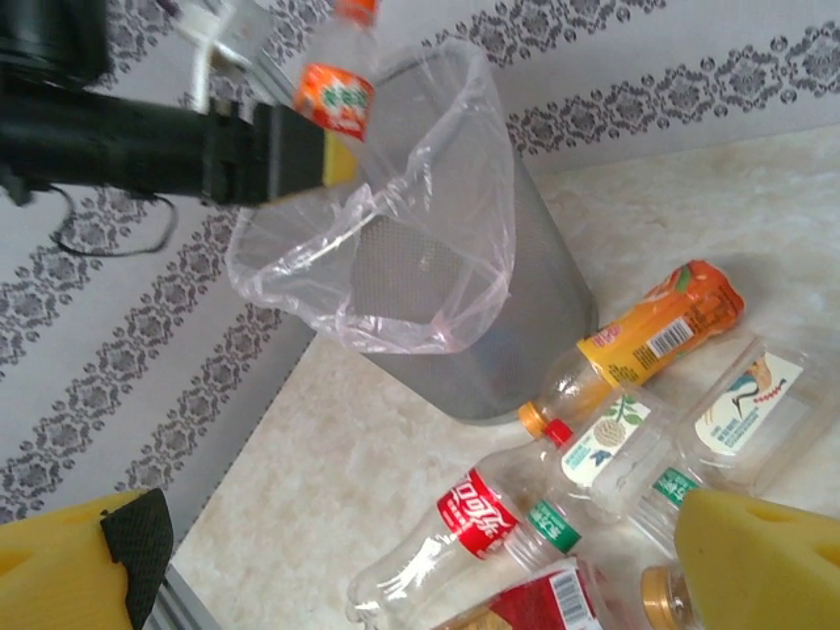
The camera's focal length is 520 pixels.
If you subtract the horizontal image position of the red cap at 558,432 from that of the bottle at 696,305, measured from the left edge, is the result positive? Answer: yes
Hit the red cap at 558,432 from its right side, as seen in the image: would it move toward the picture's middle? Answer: yes
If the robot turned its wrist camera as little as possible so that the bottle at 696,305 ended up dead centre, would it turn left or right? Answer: right
